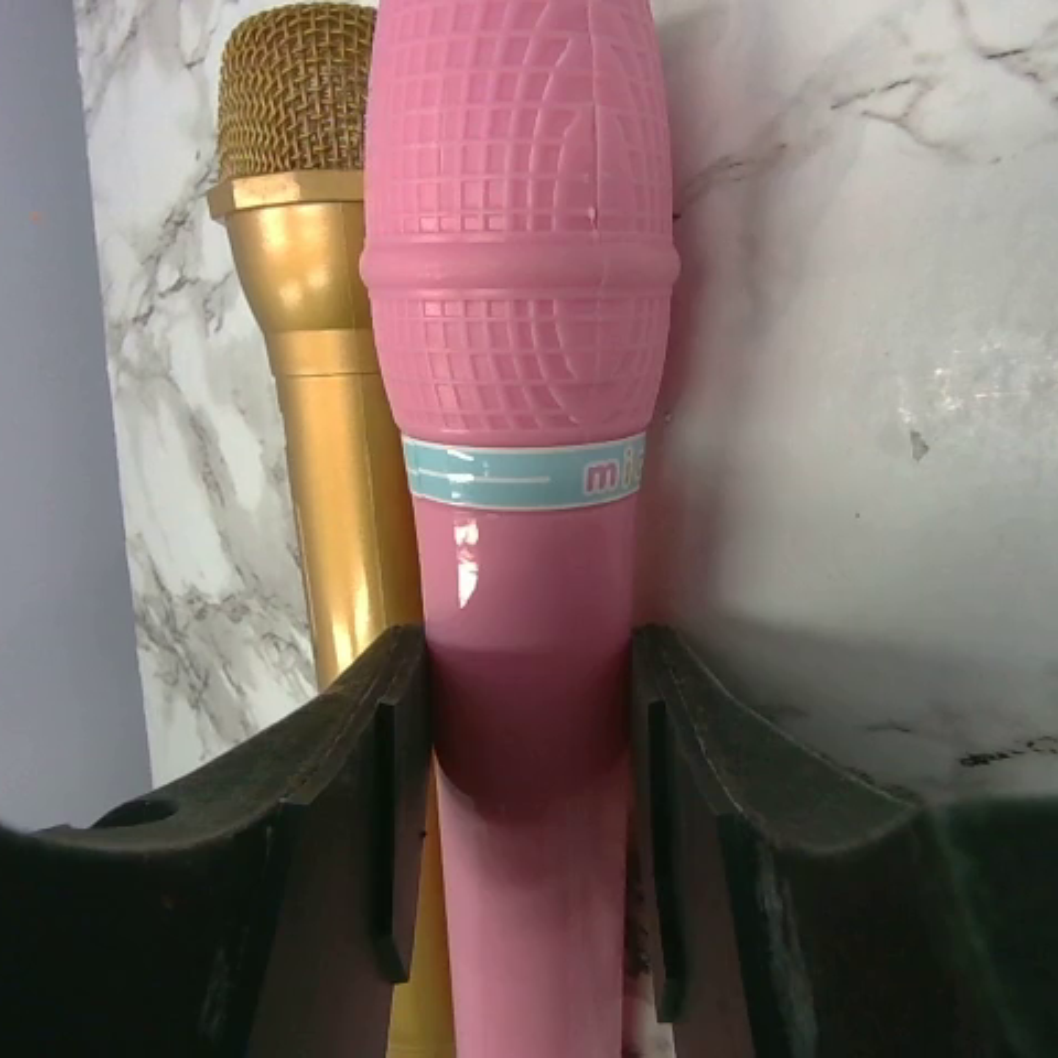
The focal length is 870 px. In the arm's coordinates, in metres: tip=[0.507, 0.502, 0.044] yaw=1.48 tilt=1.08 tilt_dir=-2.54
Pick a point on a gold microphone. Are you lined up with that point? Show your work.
Gold microphone: at (289, 197)
Where the gripper would land, going straight down: (619, 630)
Gap right in the image: about -0.031 m
Gap up in the image: about 0.076 m
Image right, in the arm's axes = (cos(yaw), sin(yaw)) = (cos(1.48), sin(1.48)) = (0.091, 0.996)
Image up, in the arm's axes = (-sin(yaw), cos(yaw)) = (-0.996, 0.091)
Move = gap right * image right + gap up * image up = -0.031 * (0.091, 0.996) + 0.076 * (-0.996, 0.091) = (-0.079, -0.024) m
New position = tip + move = (0.507, 0.502) + (-0.079, -0.024) = (0.428, 0.478) m
Distance to move = sqrt((-0.079)^2 + (-0.024)^2) = 0.083 m
Lined up (within 0.02 m)? 0.083 >= 0.02, so no
